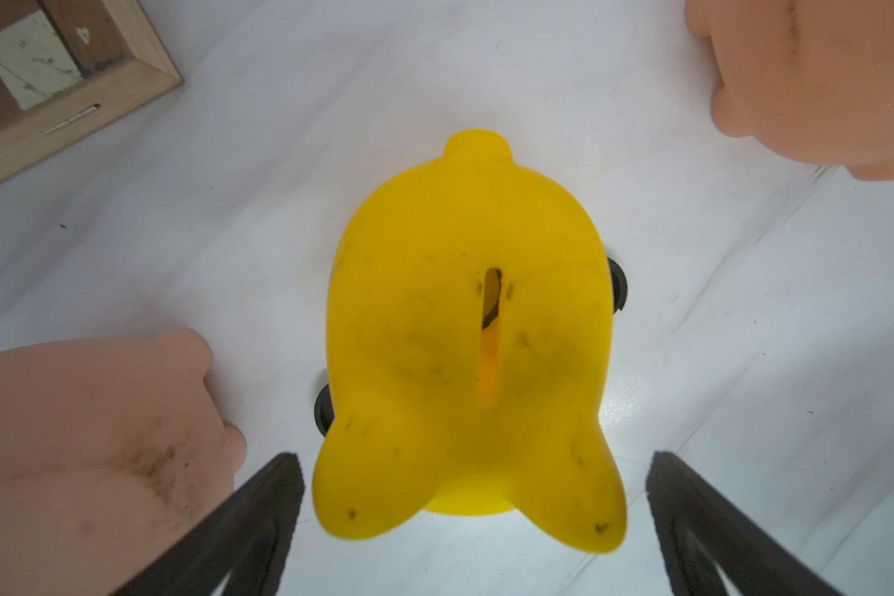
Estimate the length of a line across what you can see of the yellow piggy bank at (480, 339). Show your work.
Actual span ≈ 7.5 cm
Endpoints: (326, 333), (610, 345)
Apparent span = √((610 − 326)² + (345 − 333)²) = 284 px
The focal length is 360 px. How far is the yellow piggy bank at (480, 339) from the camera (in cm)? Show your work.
Distance from the camera = focal length × actual span ÷ apparent span = 360 × 7.5 ÷ 284 = 9.5 cm
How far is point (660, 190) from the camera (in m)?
0.19
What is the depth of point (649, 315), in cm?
19.6
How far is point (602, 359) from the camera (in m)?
0.10
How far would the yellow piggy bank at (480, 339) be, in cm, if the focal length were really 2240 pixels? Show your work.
Distance from the camera = focal length × actual span ÷ apparent span = 2240 × 7.5 ÷ 284 = 59.2 cm
